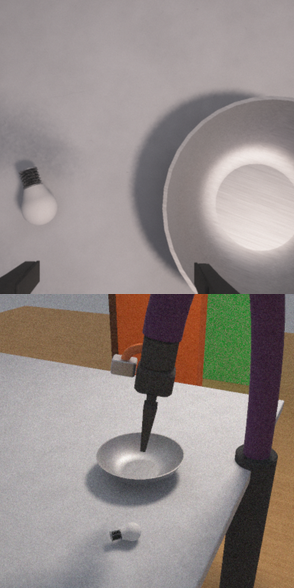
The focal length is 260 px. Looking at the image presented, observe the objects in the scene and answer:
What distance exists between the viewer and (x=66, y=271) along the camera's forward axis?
9.41 inches

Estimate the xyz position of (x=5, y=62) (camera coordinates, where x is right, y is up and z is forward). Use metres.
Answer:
(-0.148, 0.088, 0.270)

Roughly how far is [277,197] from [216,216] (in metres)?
0.060

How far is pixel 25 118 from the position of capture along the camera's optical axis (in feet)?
0.856

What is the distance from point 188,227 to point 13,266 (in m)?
0.163

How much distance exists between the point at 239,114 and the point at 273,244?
122 millimetres

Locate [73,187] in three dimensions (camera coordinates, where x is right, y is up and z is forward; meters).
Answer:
(-0.070, -0.039, 0.251)

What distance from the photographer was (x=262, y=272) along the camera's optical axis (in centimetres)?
23.4

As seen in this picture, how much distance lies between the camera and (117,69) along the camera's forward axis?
0.888ft

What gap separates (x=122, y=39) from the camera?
0.906 feet

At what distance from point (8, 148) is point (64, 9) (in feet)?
0.520

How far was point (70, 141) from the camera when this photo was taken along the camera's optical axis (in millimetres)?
258

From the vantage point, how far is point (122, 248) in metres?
0.243

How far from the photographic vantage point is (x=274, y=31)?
28.0 cm

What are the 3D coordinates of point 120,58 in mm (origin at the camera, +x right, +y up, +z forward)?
(-28, 92, 273)

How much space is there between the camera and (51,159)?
0.255 meters
